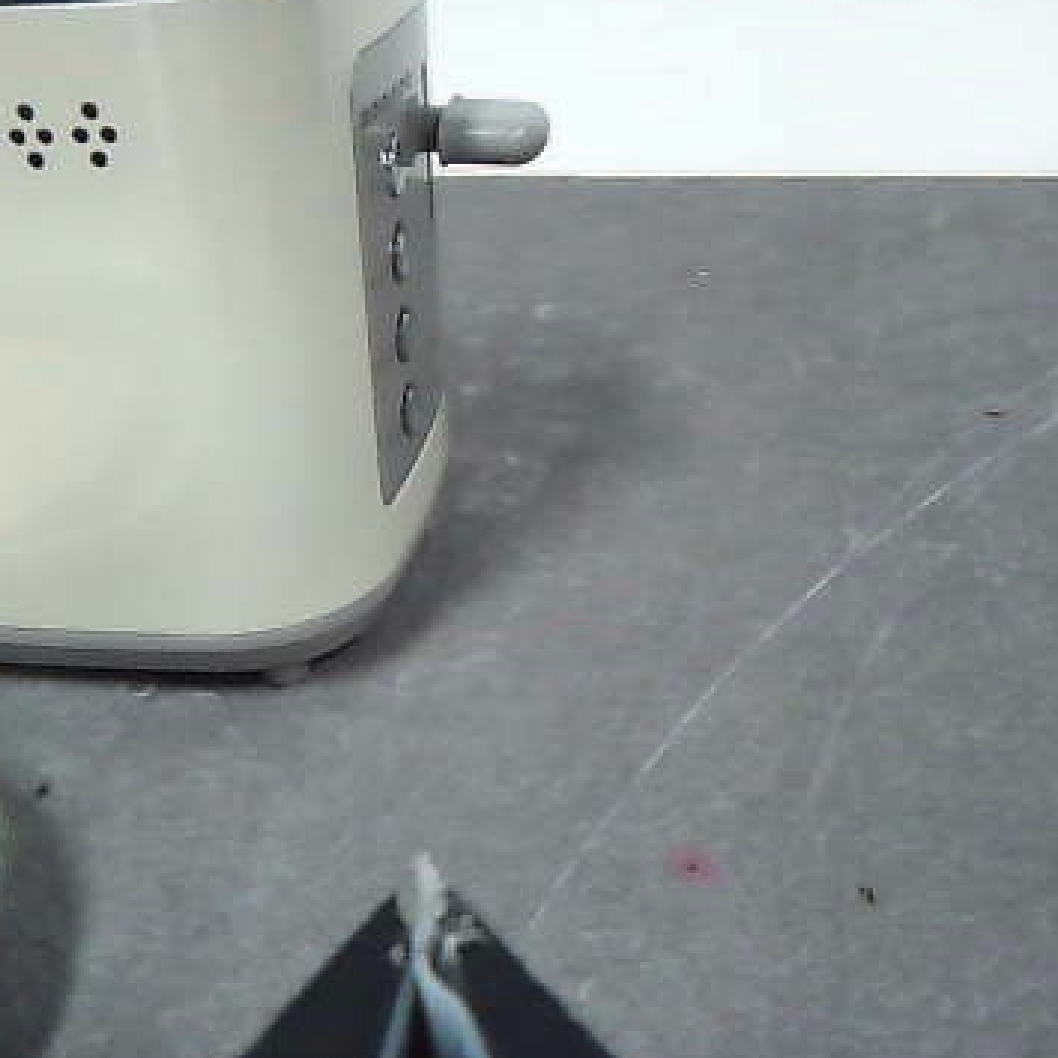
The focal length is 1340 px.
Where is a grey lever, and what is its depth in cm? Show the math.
Pixel: (476, 132)
Opposite edges: (434, 130), (548, 130)
Size in pixels = 548 - 434 = 114 px
True size ~ 2.9 cm
Distance = focal length * true size / size in pixels = 1340 * 2.9 / 114 = 34.1 cm
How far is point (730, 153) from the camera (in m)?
0.707
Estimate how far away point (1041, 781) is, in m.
0.318
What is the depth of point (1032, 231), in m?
0.624
